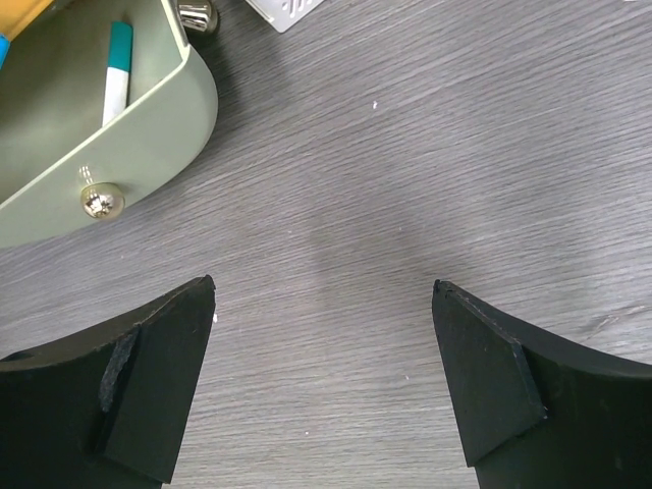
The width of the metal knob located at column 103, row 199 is 2 cm.
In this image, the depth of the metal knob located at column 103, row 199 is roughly 22 cm.
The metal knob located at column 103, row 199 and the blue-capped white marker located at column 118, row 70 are 10 cm apart.
